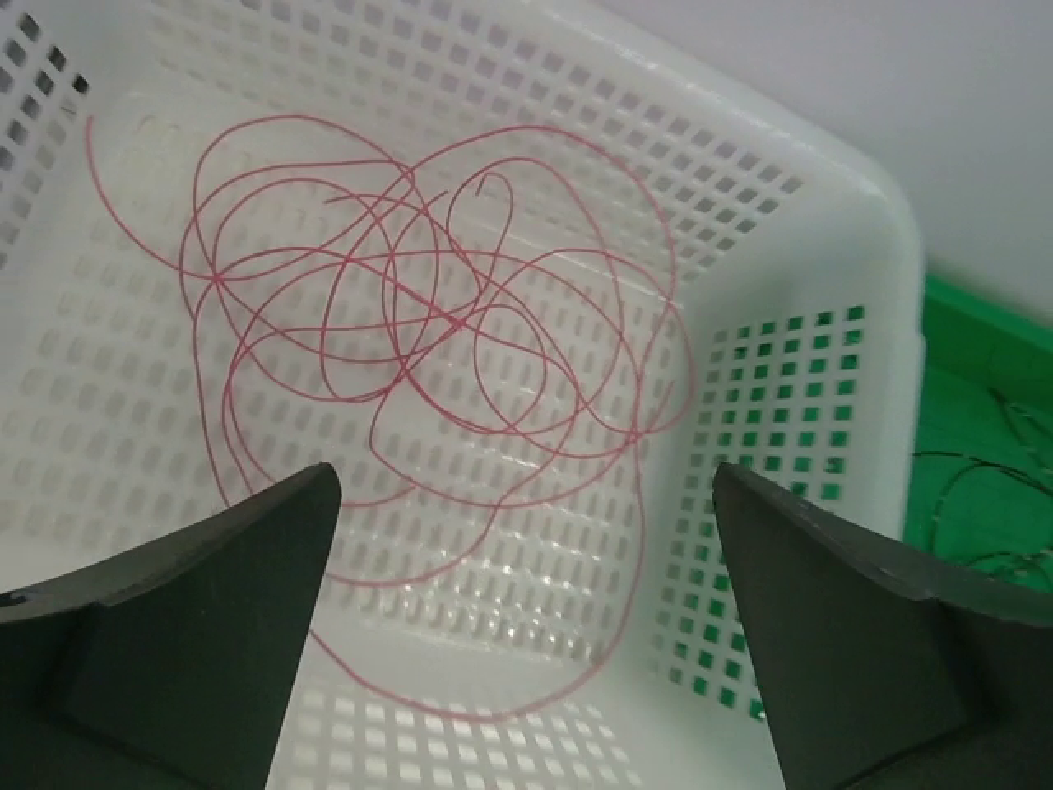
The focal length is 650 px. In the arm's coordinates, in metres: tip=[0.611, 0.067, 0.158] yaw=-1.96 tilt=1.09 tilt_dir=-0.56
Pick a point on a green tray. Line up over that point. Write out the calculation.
Green tray: at (984, 346)
Going straight down, the gripper lands at: (429, 499)
Error right in the picture ≈ 0.287 m
Error up in the picture ≈ 0.083 m
Picture right, in the arm's axes = (cos(yaw), sin(yaw)) = (cos(-1.96), sin(-1.96)) = (-0.379, -0.925)
Picture up, in the arm's axes = (-sin(yaw), cos(yaw)) = (0.925, -0.379)
Move = error right · picture right + error up · picture up = 0.287 · (-0.379, -0.925) + 0.083 · (0.925, -0.379) = (-0.032, -0.297) m
New position = tip + move = (0.611, 0.067) + (-0.032, -0.297) = (0.579, -0.230) m
Distance to move = √((-0.032)² + (-0.297)²) = 0.299 m
Lined up before the move (within 0.02 m)? 0.299 ≥ 0.02, so no
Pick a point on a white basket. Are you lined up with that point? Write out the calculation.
White basket: at (795, 234)
Going straight down, the gripper lands at: (429, 499)
Error right in the picture ≈ 0.139 m
Error up in the picture ≈ 0.110 m
Picture right, in the arm's axes = (cos(yaw), sin(yaw)) = (cos(-1.96), sin(-1.96)) = (-0.379, -0.925)
Picture up, in the arm's axes = (-sin(yaw), cos(yaw)) = (0.925, -0.379)
Move = error right · picture right + error up · picture up = 0.139 · (-0.379, -0.925) + 0.110 · (0.925, -0.379) = (0.049, -0.170) m
New position = tip + move = (0.611, 0.067) + (0.049, -0.170) = (0.660, -0.103) m
Distance to move = √(0.049² + (-0.170)²) = 0.177 m
Lined up (within 0.02 m)? 0.177 ≥ 0.02, so no
